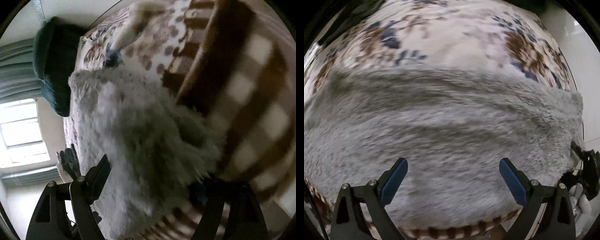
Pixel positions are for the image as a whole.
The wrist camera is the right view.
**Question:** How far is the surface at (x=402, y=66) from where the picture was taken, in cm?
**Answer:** 15.0 centimetres.

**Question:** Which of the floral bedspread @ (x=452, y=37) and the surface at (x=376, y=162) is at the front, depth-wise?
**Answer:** The surface at (x=376, y=162).

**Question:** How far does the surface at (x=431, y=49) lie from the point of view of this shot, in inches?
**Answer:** 6.1 inches.

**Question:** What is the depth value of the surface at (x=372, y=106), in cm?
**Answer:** 13.3 centimetres.

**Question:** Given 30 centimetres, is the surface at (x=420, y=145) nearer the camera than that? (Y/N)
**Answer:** Y.

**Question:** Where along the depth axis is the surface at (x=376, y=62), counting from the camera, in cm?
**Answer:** 14.8 centimetres.

